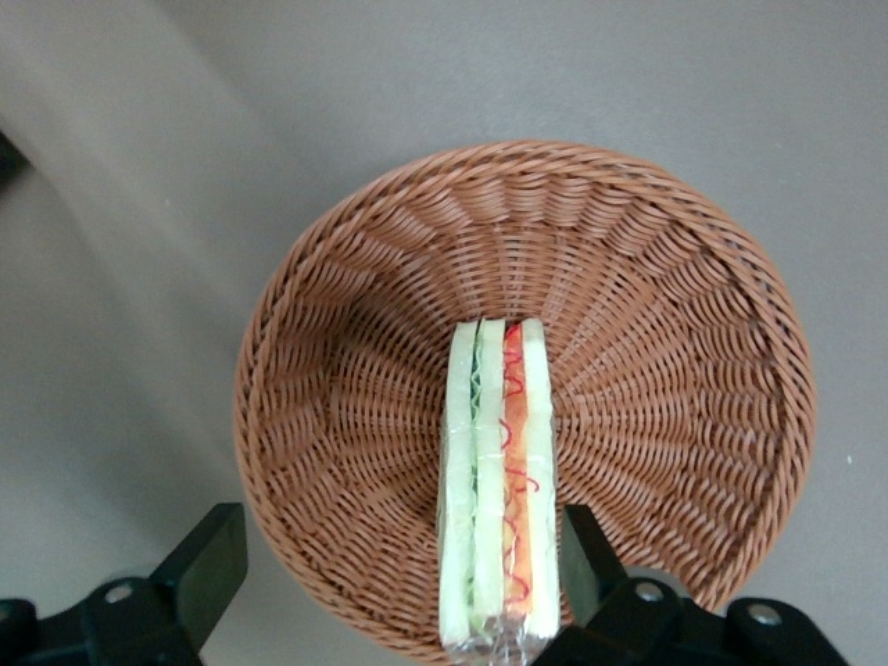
Relative to where the jaws point in the wrist view, the basket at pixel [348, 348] is 23 mm up.
Measured at the fingertips, my distance to the sandwich is 86 mm.
To reach the basket, the hand has to go left.
The axial distance from the jaws to the basket is 150 mm.
